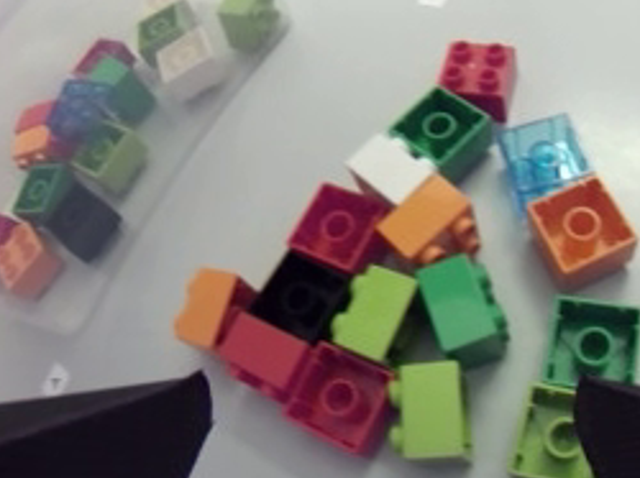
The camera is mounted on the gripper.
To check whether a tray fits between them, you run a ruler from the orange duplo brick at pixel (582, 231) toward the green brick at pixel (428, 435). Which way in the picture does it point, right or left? Left
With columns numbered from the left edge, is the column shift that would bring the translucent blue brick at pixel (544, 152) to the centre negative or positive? Negative
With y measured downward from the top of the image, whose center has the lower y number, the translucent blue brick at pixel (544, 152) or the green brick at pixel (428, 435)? The translucent blue brick
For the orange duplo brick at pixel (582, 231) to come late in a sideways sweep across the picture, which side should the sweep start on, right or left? Left
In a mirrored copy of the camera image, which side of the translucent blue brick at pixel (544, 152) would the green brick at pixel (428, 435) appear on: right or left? Right
